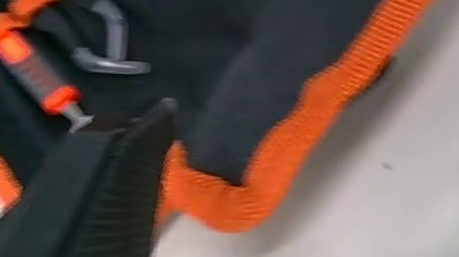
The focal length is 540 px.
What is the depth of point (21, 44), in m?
0.173
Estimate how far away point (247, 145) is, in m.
0.131
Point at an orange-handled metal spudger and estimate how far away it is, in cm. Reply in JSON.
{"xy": [54, 93], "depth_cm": 16.2}
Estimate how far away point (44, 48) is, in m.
0.174
